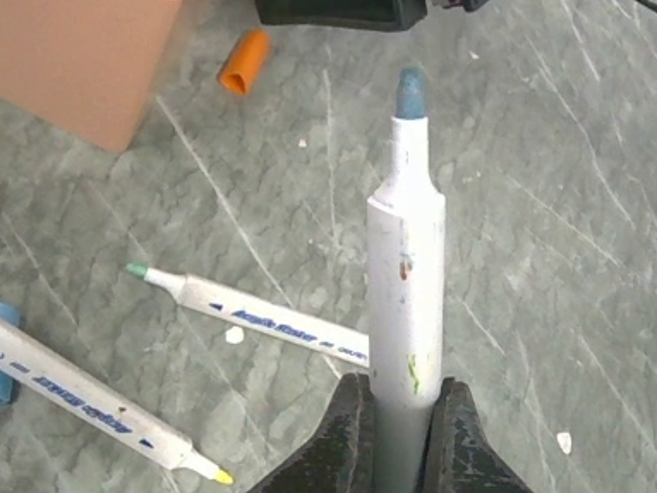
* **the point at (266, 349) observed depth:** 0.291 m
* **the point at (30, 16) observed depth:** 0.253 m
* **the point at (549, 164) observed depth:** 0.406 m
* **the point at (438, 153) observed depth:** 0.374 m
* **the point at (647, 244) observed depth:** 0.412 m
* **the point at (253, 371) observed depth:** 0.285 m
